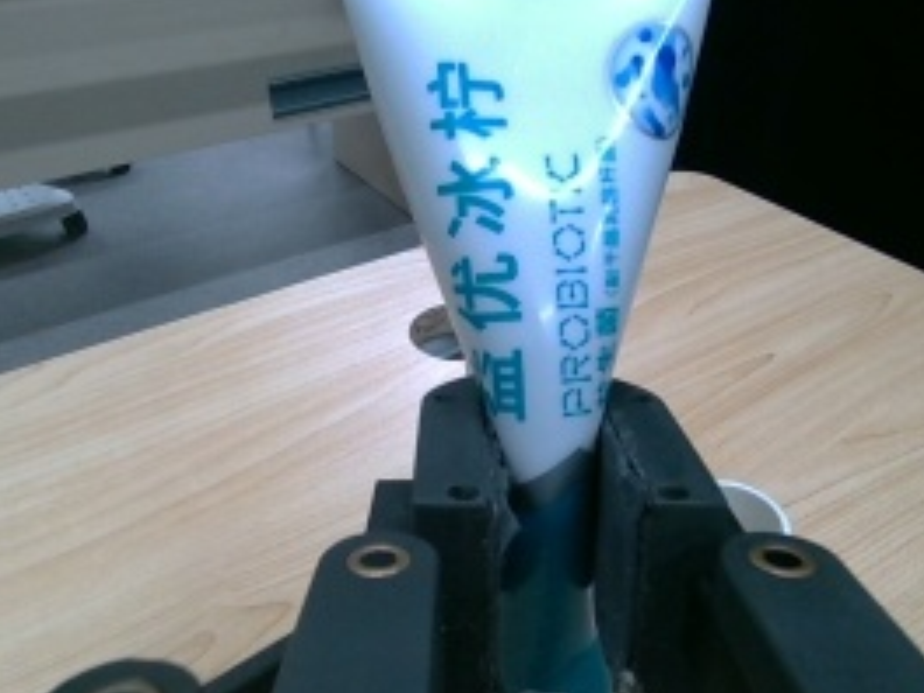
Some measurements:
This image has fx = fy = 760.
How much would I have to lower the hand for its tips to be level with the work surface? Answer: I'd estimate 13.3 cm.
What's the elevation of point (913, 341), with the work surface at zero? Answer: Its height is 0.0 cm.
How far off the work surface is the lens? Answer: The camera is at 21.1 cm.
